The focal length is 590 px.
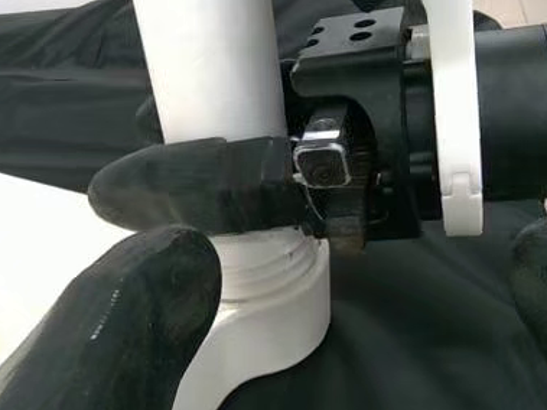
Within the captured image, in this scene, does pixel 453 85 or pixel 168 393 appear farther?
pixel 453 85

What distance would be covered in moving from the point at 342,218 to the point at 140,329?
2.95 inches

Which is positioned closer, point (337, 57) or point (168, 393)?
point (168, 393)

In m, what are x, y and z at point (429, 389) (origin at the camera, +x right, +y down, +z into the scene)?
(0.055, 0.065, 0.204)

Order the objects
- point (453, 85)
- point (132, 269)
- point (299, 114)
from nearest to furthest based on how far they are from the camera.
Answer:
point (132, 269), point (453, 85), point (299, 114)

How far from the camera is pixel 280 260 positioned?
0.189 meters

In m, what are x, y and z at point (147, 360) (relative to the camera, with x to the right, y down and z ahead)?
(-0.015, 0.019, 0.073)

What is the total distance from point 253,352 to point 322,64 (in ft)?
0.370

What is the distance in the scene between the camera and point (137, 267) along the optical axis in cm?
8.0

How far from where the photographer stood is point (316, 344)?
0.226m

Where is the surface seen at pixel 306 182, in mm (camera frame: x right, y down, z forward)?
(8, -5, 137)

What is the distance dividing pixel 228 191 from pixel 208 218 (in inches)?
0.41

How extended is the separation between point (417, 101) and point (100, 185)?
0.298 feet

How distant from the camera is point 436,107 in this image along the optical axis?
13.1cm

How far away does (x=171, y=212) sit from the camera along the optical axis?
15.6cm

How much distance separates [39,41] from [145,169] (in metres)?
0.449

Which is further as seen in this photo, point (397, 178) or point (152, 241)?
point (397, 178)

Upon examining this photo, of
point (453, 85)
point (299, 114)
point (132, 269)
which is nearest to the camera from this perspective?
point (132, 269)

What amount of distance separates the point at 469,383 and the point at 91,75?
1.231ft

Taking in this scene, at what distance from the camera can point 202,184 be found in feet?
0.489

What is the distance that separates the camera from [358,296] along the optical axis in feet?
0.808

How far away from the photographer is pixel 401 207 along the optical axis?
5.68 inches

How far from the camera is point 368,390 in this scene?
0.208 metres
